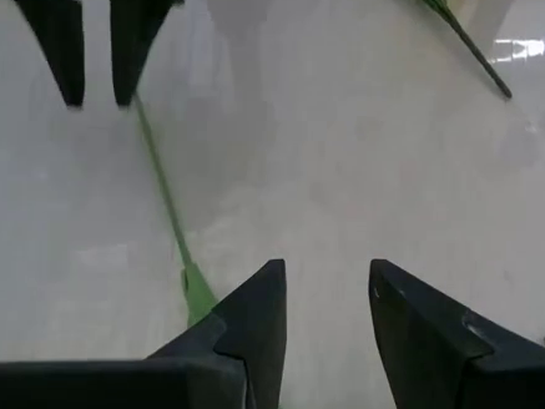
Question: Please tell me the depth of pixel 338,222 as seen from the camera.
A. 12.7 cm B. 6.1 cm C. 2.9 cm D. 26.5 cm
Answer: D

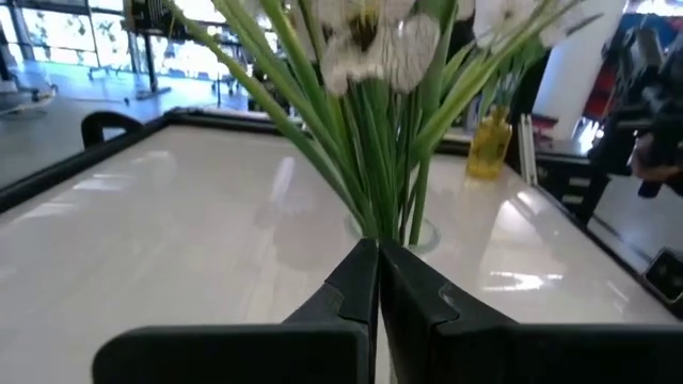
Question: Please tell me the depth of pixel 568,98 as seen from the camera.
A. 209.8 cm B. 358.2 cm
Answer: B

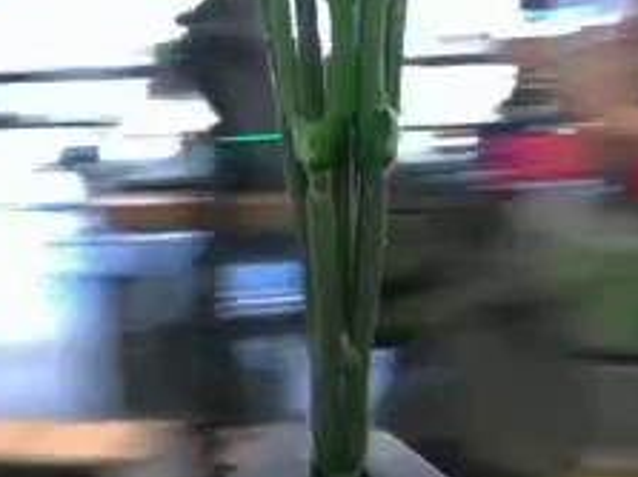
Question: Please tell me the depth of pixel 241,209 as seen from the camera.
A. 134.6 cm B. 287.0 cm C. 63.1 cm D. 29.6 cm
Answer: C

